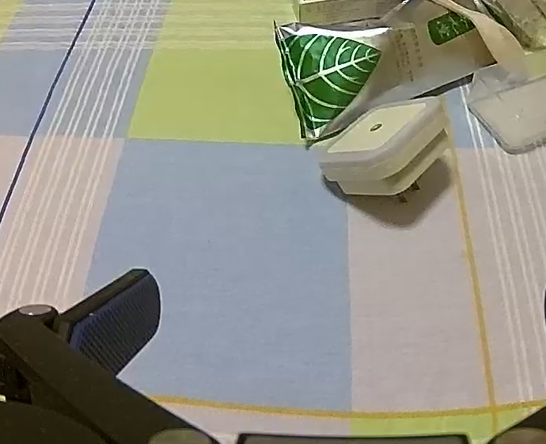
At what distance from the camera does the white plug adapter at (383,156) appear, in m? The depth is 0.307 m.
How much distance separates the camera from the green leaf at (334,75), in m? Roughly 0.375 m from the viewpoint.
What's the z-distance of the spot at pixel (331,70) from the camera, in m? Roughly 0.375 m.
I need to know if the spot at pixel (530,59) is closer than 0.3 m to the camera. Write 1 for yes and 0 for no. 0
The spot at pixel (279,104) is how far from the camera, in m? About 0.404 m.
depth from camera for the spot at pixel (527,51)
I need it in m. Looks like 0.425 m.
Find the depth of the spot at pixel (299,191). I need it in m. I'd say 0.361 m.
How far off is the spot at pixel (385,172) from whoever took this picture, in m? 0.308 m, roughly.
